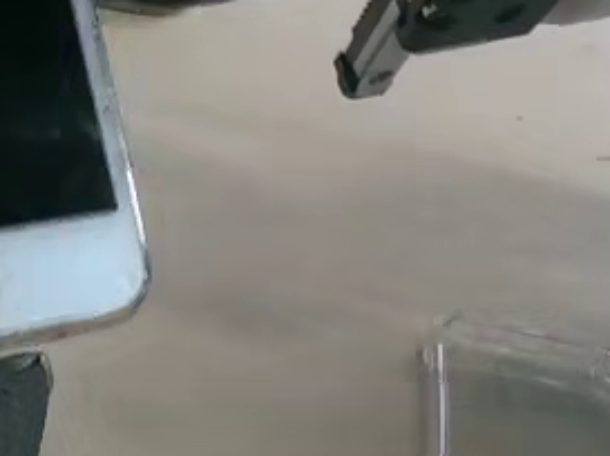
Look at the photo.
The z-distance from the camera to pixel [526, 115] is 0.409 metres.
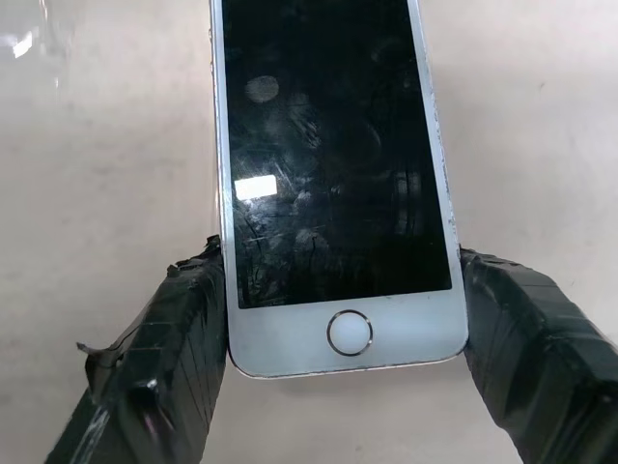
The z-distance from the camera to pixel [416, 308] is 0.087 metres.
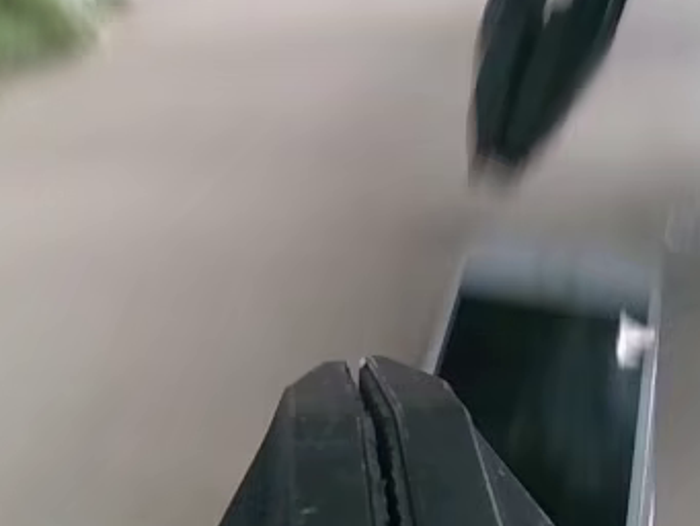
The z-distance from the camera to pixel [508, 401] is 0.206 metres.
